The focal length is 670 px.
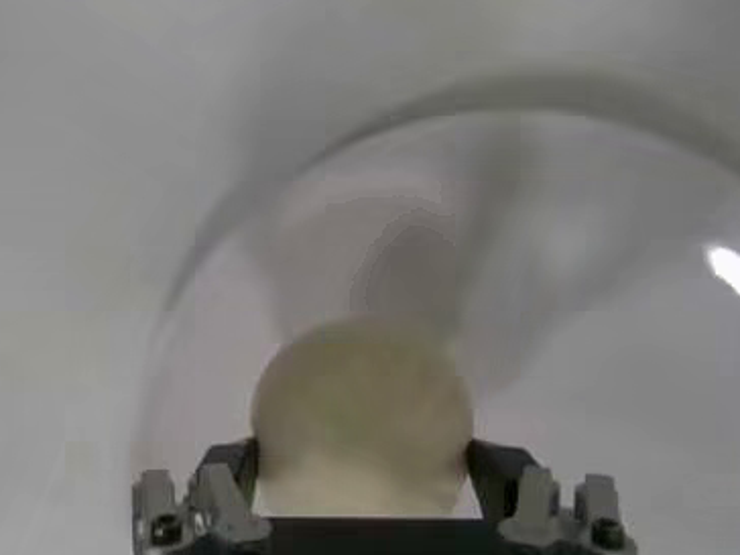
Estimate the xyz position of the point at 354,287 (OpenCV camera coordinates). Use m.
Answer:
(-0.007, 0.005, 0.288)

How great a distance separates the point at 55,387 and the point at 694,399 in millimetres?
285

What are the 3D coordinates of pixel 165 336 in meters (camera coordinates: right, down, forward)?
(-0.087, 0.025, 0.278)

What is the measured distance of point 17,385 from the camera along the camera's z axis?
29.8 centimetres

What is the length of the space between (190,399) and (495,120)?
17.4 cm

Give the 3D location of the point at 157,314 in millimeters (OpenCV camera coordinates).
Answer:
(-96, 17, 295)

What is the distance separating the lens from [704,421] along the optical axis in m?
0.29

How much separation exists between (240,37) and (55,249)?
4.91 inches

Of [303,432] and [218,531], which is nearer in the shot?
[218,531]

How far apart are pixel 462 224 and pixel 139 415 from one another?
0.16 m

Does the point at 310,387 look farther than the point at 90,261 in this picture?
No

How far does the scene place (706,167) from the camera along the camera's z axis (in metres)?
0.28

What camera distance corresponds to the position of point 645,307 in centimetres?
28.9

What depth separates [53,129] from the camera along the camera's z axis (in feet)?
0.94

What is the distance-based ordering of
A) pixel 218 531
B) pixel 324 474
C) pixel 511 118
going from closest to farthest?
pixel 218 531 < pixel 324 474 < pixel 511 118

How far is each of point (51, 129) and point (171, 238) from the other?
7.2 centimetres

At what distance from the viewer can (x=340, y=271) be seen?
11.28 inches

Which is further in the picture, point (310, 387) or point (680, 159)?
point (680, 159)

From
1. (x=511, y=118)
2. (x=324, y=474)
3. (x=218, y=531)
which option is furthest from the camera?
(x=511, y=118)

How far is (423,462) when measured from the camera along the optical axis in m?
0.22

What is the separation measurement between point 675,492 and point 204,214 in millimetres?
242

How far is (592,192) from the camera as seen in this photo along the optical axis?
0.917ft

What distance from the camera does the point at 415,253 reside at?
0.941 ft
